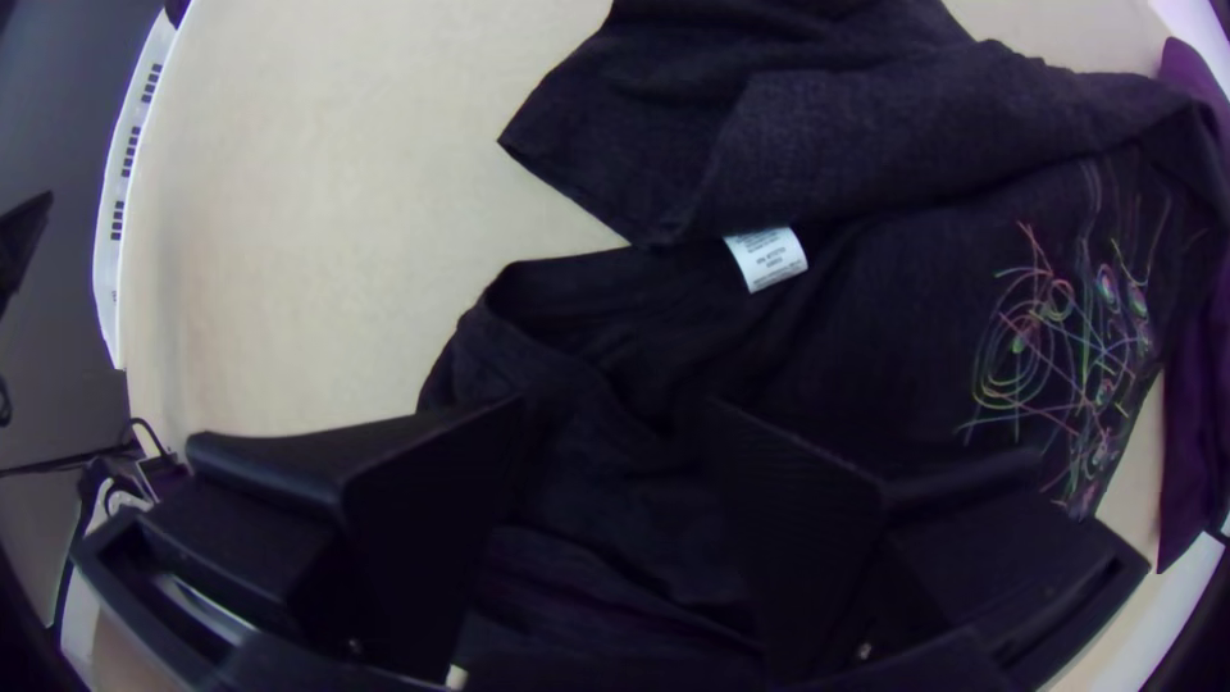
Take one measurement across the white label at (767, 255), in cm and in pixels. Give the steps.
Actual size: about 1.5 cm
Edges: (758, 232), (779, 282)
Size in the image = sqrt((779 - 758)^2 + (282 - 232)^2) = 54 px
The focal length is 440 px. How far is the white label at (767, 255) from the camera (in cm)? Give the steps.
Distance = focal length * actual size / size in the image = 440 * 1.5 / 54 = 12.2 cm
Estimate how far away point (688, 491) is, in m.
0.128
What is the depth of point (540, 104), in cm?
13.4
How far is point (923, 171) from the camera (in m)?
0.097
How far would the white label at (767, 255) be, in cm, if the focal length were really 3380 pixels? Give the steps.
Distance = focal length * actual size / size in the image = 3380 * 1.5 / 54 = 93.9 cm
